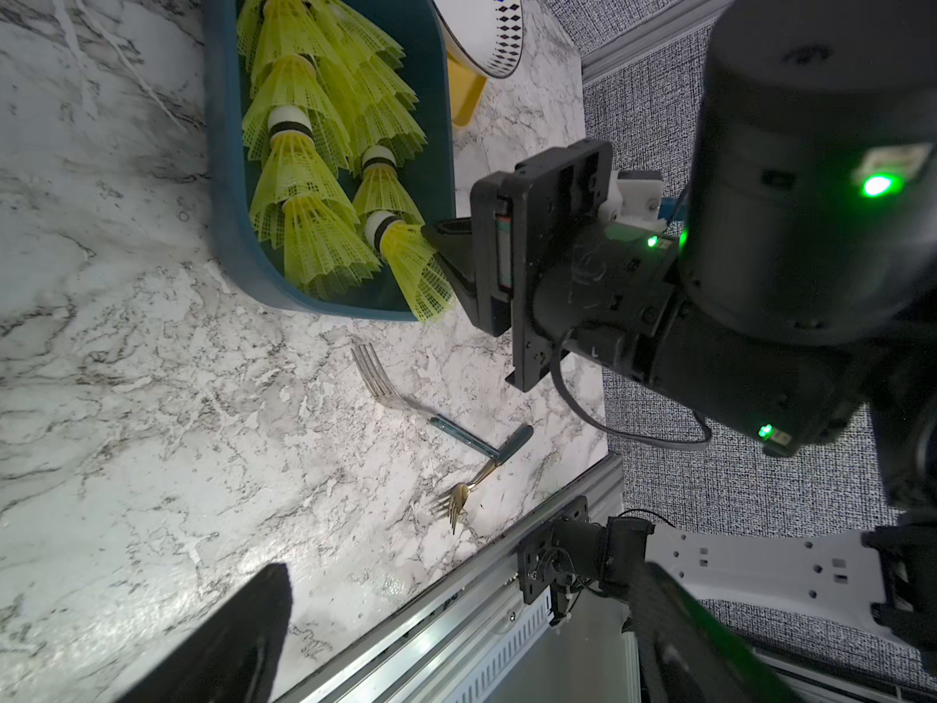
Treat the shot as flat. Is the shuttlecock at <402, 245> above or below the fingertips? Above
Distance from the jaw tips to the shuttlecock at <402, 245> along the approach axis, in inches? Approximately 7.0in
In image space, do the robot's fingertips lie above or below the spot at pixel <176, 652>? Above
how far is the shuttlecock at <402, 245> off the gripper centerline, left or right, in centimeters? 3.1cm left
